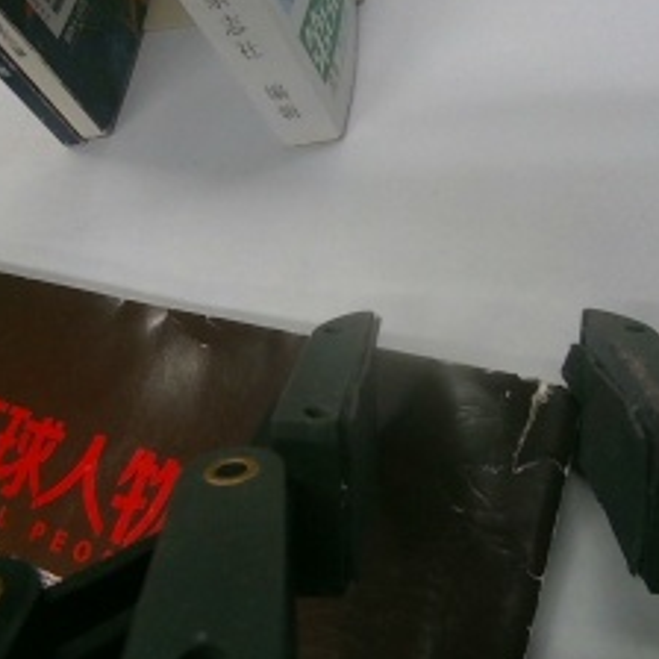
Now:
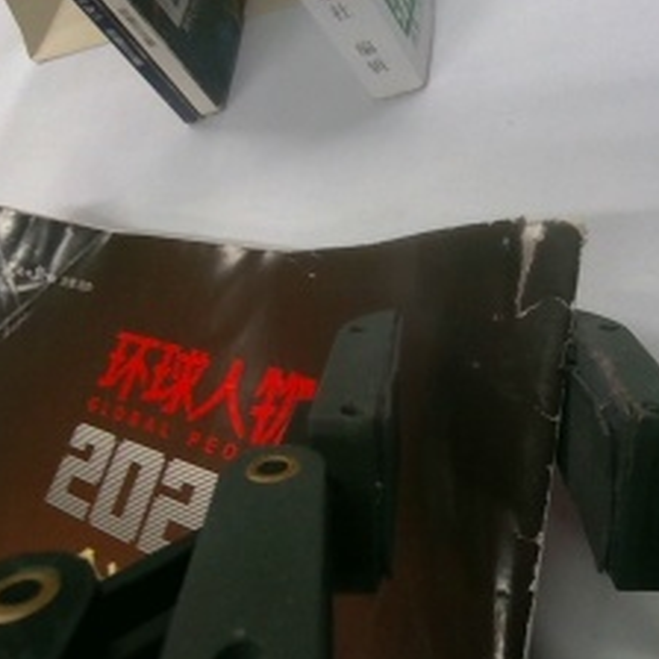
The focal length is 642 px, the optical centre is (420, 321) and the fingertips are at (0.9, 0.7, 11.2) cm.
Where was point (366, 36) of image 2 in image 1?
[277, 79]
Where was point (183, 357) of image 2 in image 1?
[34, 427]
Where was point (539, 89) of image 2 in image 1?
[470, 156]
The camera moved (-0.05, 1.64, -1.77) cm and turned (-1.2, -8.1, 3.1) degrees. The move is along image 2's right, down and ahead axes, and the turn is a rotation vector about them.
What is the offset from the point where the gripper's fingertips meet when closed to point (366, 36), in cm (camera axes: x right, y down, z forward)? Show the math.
In image 1: (277, 79)
Lens distortion: small
With the camera's turn undone = (277, 79) rotated by (1.2, 8.1, -3.1) degrees = (356, 75)
Parallax in y = 75 − 36 = 39 px
Pixels from centre = 75 − 321 = -246 px
Depth = (focal length × move down − pixels from centre × move ahead) ÷ parallax = (642 × 1.64 − (-246) × (-1.77)) ÷ 39 = (1052.88 − 435.42) ÷ 39 = 617.46 ÷ 39 = 15.8 cm
Right of the camera = (x − centre x) × depth ÷ focal length = (366 − 420) × 15.8 ÷ 642 = -1.3 cm
Down from the camera = (y − centre y) × depth ÷ focal length = (36 − 321) × 15.8 ÷ 642 = -7.0 cm
Offset = (right, down, depth) − fingertips = (-1.3, -7.0, 15.8) − (0.9, 0.7, 11.2) = (-2.2, -7.7, 4.6) cm
Between the fingers? no
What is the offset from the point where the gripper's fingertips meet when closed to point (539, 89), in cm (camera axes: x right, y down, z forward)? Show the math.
In image 1: (470, 156)
Lens distortion: small
With the camera's turn undone = (470, 156) rotated by (1.2, 8.1, -3.1) degrees = (554, 133)
Parallax in y = 133 − 89 = 44 px
Pixels from centre = 133 − 321 = -188 px
Depth = (focal length × move down − pixels from centre × move ahead) ÷ parallax = (642 × 1.64 − (-188) × (-1.77)) ÷ 44 = (1052.88 − 332.76) ÷ 44 = 720.12 ÷ 44 = 16.4 cm
Right of the camera = (x − centre x) × depth ÷ focal length = (539 − 420) × 16.4 ÷ 642 = 3.0 cm
Down from the camera = (y − centre y) × depth ÷ focal length = (89 − 321) × 16.4 ÷ 642 = -5.9 cm
Offset = (right, down, depth) − fingertips = (3.0, -5.9, 16.4) − (0.9, 0.7, 11.2) = (2.1, -6.6, 5.2) cm
Between the fingers? no
